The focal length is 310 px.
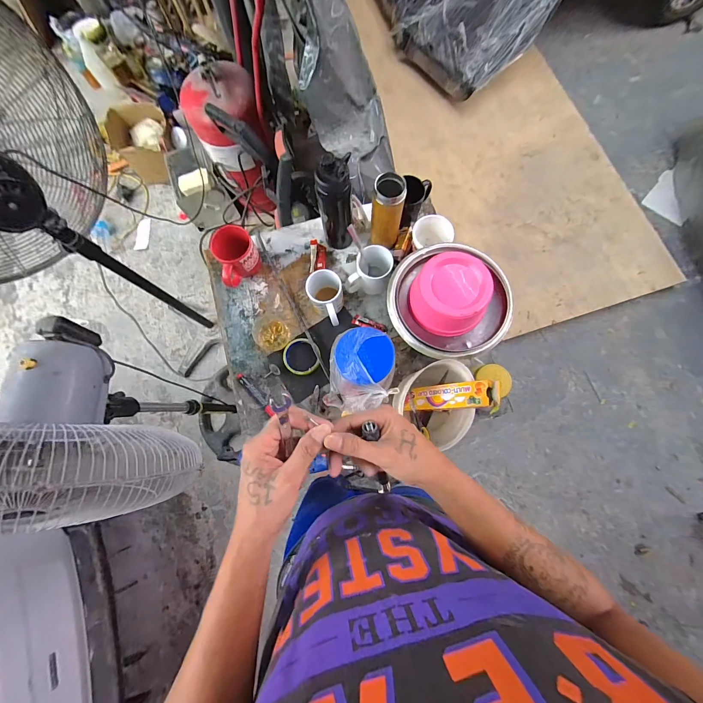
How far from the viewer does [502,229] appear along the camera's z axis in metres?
1.598

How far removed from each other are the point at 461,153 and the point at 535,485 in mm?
1793

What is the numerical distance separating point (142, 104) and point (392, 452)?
2.154 metres

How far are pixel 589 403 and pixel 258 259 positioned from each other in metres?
1.585

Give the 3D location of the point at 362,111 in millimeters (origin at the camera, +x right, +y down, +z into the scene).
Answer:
(31, -700, 905)

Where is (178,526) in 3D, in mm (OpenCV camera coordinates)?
(-768, 777, 1380)

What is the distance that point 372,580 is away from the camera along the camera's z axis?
283 millimetres

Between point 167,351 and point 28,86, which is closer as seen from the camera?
point 167,351

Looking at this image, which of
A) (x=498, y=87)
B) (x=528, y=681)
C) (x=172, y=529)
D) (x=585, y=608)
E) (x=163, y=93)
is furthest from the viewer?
(x=498, y=87)

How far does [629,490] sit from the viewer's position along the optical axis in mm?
1364

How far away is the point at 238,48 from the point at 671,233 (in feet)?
7.308

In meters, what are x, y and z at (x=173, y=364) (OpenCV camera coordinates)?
(-0.886, 0.065, 1.544)

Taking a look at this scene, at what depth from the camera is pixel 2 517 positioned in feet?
1.441

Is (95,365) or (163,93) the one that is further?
(163,93)

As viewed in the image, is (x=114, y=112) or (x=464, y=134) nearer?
(x=114, y=112)

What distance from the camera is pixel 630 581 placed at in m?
1.275

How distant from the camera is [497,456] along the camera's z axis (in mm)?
1396

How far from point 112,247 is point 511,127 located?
7.532ft

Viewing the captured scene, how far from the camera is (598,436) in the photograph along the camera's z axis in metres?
1.420

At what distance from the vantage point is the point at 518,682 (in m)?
0.185

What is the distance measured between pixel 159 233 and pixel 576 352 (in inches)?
89.48

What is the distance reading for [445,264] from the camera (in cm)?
60.0

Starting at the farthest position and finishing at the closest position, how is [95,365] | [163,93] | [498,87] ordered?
1. [498,87]
2. [163,93]
3. [95,365]
